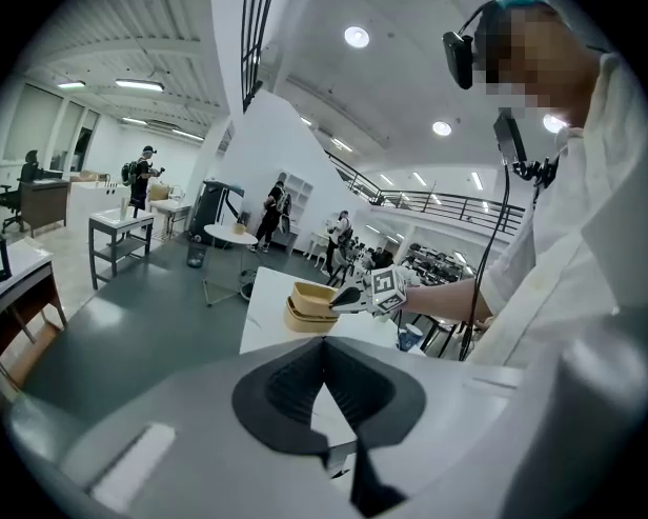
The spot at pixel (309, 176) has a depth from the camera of 3.89 metres.
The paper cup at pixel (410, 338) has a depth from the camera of 0.51 metres.
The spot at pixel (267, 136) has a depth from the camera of 3.11 metres.
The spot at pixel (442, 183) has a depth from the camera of 4.67 metres.
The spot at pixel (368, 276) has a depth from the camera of 0.41 metres.
